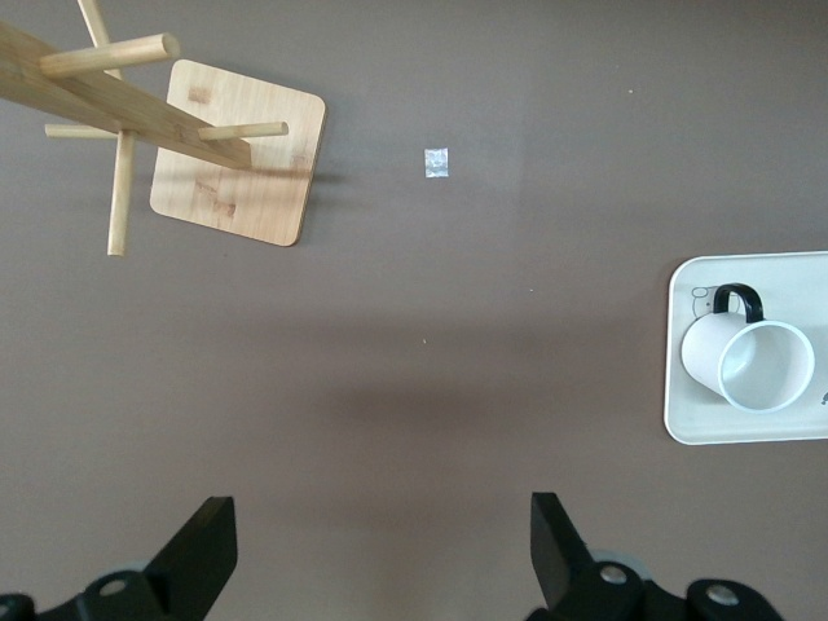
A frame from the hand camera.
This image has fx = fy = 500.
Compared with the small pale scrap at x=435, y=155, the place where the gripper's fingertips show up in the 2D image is lower.
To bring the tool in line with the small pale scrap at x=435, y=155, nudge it right.
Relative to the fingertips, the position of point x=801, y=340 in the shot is higher.
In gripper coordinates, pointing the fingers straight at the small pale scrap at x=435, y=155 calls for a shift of 2.8 cm right and 20.0 cm up.
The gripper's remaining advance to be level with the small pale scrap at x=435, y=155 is 38.9 cm.
